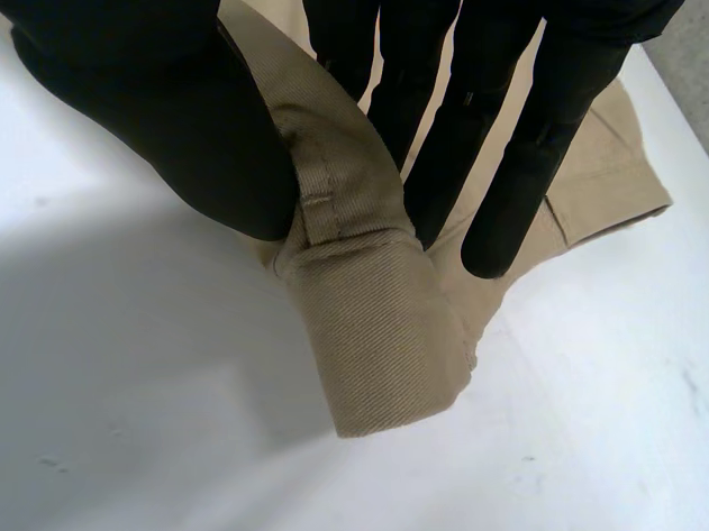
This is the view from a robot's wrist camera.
**Question:** Guess how far the point at 121,385 is from the lens. [millimeters]
**Answer:** 137 millimeters.

**Question:** Between the point at 475,463 and the point at 657,90, which is nearer the lens?
**Answer:** The point at 475,463.

**Question:** Is it the case that the point at 318,408 is closer to the camera than the point at 114,336? Answer yes or no.
**Answer:** No.

**Question:** Tell me the distance between the point at 221,412 and the point at 121,385. [millimeters]
**Answer:** 33 millimeters.

**Question:** What is the depth value of the point at 221,412, in millimeters?
**Answer:** 149 millimeters.

**Question:** Between the point at 475,463 and the point at 657,90, what's the distance, in millimeters?
**Answer:** 600 millimeters.

